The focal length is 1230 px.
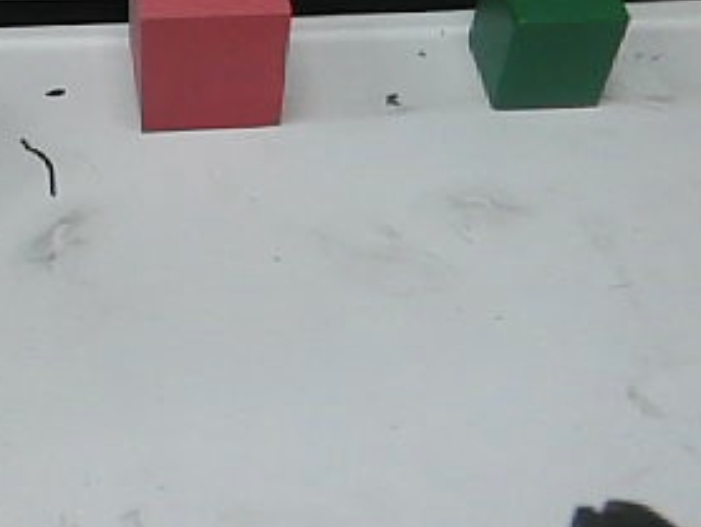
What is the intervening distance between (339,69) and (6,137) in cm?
15.0

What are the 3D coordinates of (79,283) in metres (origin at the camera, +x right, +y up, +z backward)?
(-0.102, -0.008, -0.459)

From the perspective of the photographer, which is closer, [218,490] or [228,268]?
[218,490]

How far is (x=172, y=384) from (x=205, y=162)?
0.113 m

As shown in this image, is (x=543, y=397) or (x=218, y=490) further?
(x=543, y=397)

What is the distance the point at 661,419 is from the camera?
1.481 feet

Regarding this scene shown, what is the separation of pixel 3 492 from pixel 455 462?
0.500 feet

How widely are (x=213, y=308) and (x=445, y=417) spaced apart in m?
0.095

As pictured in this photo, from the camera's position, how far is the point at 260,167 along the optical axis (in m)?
0.510

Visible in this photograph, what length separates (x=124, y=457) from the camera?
41.2 cm

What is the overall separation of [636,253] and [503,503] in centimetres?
13.5

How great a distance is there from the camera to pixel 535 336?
469 mm

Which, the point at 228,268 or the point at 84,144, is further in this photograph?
the point at 84,144

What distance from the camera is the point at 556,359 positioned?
18.24 inches

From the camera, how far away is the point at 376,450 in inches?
16.79

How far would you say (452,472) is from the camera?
0.425 meters

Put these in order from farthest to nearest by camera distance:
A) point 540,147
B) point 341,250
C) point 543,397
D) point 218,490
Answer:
point 540,147 → point 341,250 → point 543,397 → point 218,490

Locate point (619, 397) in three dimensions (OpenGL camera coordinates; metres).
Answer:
(0.097, -0.049, -0.456)

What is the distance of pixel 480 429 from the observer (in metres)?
0.438

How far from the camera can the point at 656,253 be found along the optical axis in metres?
0.505

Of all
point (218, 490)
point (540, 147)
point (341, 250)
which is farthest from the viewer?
point (540, 147)

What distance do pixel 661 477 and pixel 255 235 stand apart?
0.573ft

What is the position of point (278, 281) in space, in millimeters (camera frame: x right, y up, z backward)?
(-28, -7, -471)
